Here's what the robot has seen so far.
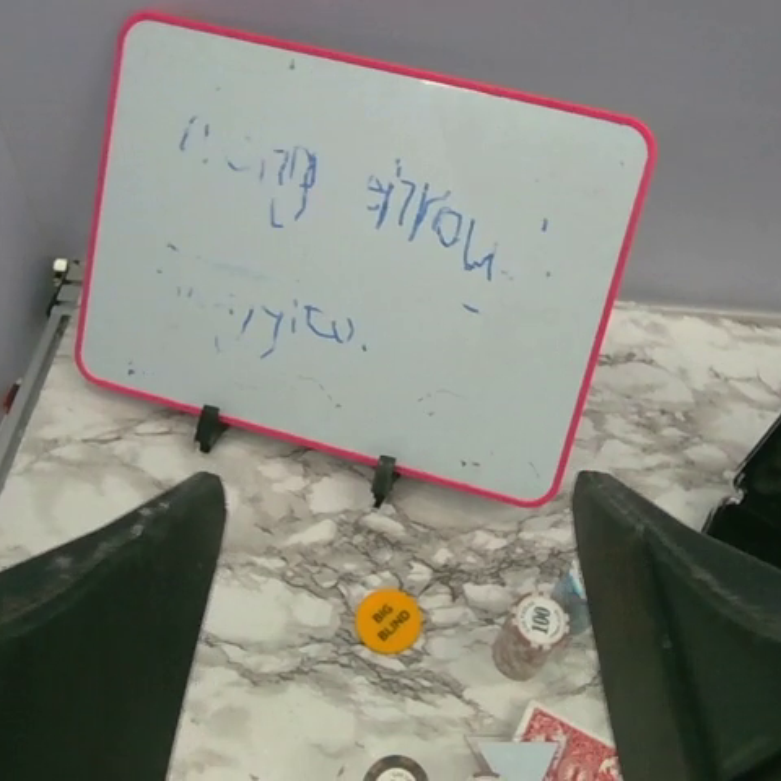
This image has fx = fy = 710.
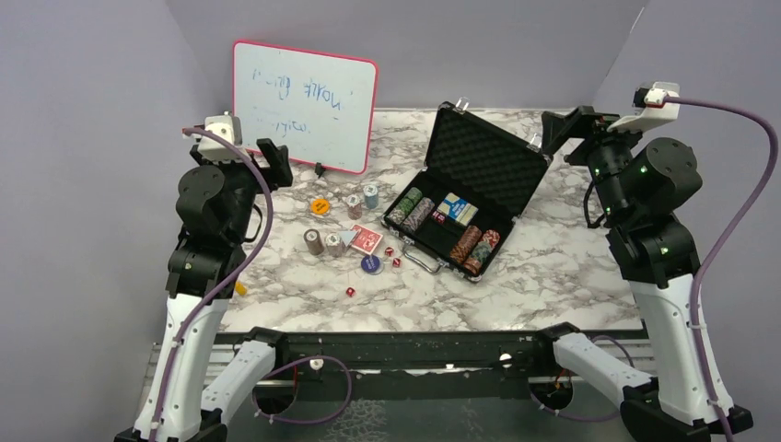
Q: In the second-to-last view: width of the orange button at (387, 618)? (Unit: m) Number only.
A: 0.049
